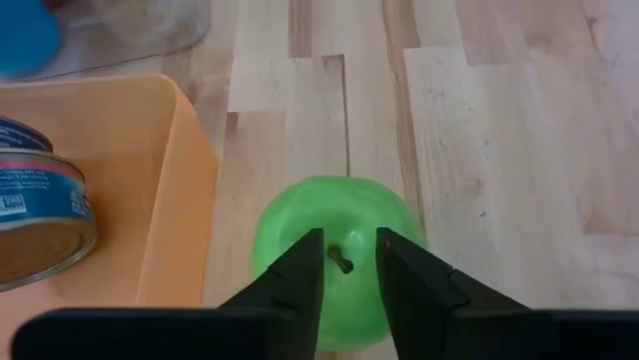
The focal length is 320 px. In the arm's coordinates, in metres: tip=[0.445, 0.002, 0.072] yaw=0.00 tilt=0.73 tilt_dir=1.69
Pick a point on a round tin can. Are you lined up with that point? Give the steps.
Round tin can: at (47, 223)
Where the gripper would land if it went straight down: (352, 246)
Offset right in the image ~ -0.151 m
Offset up in the image ~ 0.017 m
Image right, in the arm's axes = (cos(yaw), sin(yaw)) = (cos(0.00), sin(0.00)) = (1.000, 0.000)
Image up, in the arm's axes = (-sin(yaw), cos(yaw)) = (0.000, 1.000)
Move = offset right * image right + offset up * image up = -0.151 * (1.000, 0.000) + 0.017 * (0.000, 1.000) = (-0.151, 0.017) m
New position = tip + move = (0.445, 0.002) + (-0.151, 0.017) = (0.294, 0.019) m
Length of the move = sqrt((-0.151)**2 + 0.017**2) = 0.152 m
Lined up (within 0.02 m)? 0.152 >= 0.02, so no
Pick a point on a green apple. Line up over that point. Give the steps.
Green apple: at (346, 205)
Where the gripper would land if it went straight down: (352, 246)
Offset right in the image ~ -0.002 m
Offset up in the image ~ 0.017 m
Image right, in the arm's axes = (cos(yaw), sin(yaw)) = (cos(0.00), sin(0.00)) = (1.000, 0.000)
Image up, in the arm's axes = (-sin(yaw), cos(yaw)) = (0.000, 1.000)
Move = offset right * image right + offset up * image up = -0.002 * (1.000, 0.000) + 0.017 * (0.000, 1.000) = (-0.002, 0.017) m
New position = tip + move = (0.445, 0.002) + (-0.002, 0.017) = (0.443, 0.019) m
Length of the move = sqrt((-0.002)**2 + 0.017**2) = 0.017 m
Already lined up (within 0.02 m)? 0.017 < 0.02, so yes
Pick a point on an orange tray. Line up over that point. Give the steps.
Orange tray: at (118, 123)
Where the gripper would land if it went straight down: (352, 246)
Offset right in the image ~ -0.149 m
Offset up in the image ~ 0.089 m
Image right, in the arm's axes = (cos(yaw), sin(yaw)) = (cos(0.00), sin(0.00)) = (1.000, 0.000)
Image up, in the arm's axes = (-sin(yaw), cos(yaw)) = (0.000, 1.000)
Move = offset right * image right + offset up * image up = -0.149 * (1.000, 0.000) + 0.089 * (0.000, 1.000) = (-0.149, 0.089) m
New position = tip + move = (0.445, 0.002) + (-0.149, 0.089) = (0.296, 0.091) m
Length of the move = sqrt((-0.149)**2 + 0.089**2) = 0.174 m
Already lined up (within 0.02 m)? 0.174 >= 0.02, so no
